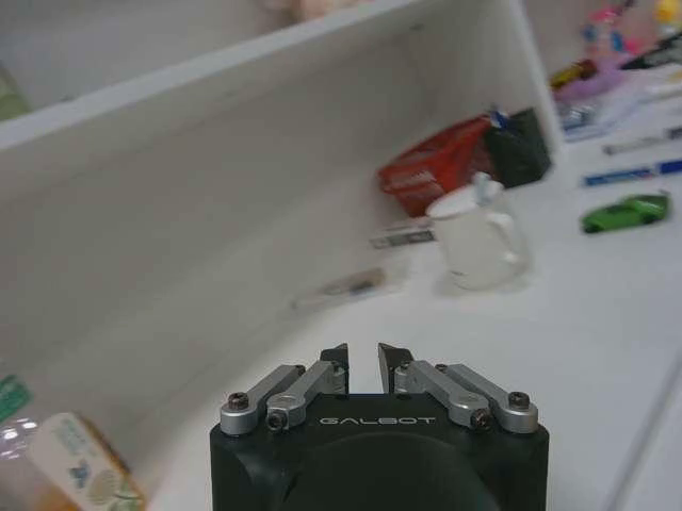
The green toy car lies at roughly 43.3 cm from the camera.
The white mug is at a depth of 44.6 cm.
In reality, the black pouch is 8.9 cm wide.
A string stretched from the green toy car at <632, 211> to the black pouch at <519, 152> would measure 29.1 cm.
